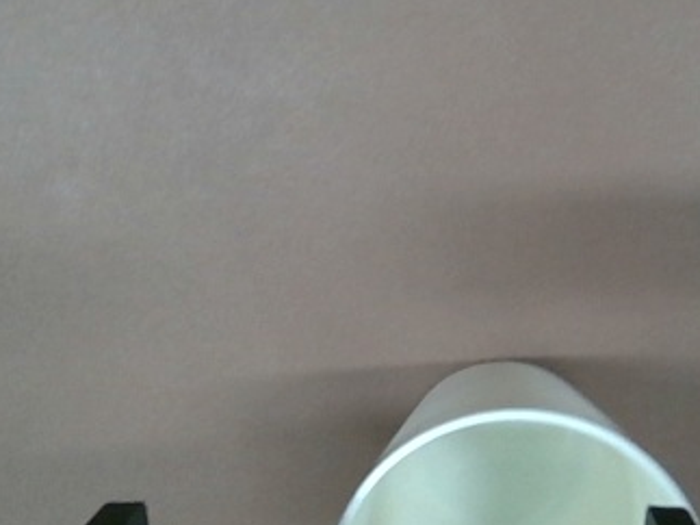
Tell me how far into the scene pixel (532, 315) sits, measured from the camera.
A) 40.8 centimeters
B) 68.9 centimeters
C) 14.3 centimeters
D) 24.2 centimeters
D)
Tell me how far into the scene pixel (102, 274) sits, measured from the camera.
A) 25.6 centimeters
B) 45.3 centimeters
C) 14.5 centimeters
A)
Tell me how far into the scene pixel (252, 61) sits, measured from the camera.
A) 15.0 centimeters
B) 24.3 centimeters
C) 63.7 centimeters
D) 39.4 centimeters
B)
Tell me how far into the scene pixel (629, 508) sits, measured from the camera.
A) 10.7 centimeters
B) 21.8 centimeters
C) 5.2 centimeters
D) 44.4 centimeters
B)
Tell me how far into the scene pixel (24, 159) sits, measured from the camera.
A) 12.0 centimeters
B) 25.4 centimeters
B)
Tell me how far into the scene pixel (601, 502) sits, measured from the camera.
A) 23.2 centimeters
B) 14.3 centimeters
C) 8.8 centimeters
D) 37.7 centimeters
A)
